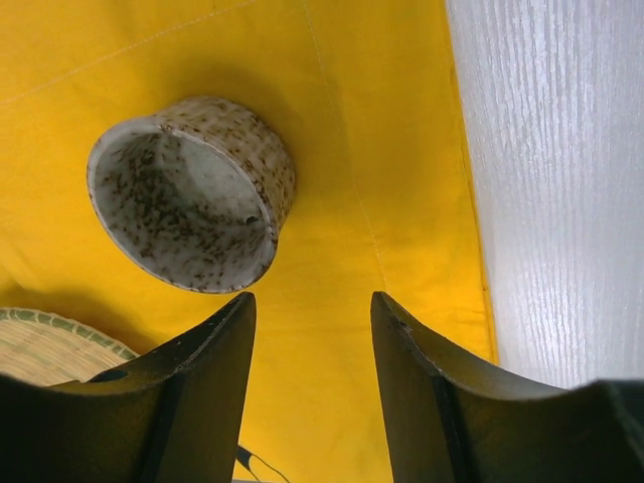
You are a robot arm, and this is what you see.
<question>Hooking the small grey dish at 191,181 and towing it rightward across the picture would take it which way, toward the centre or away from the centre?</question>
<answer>Toward the centre.</answer>
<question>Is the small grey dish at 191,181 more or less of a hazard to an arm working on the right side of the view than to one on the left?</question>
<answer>Less.</answer>
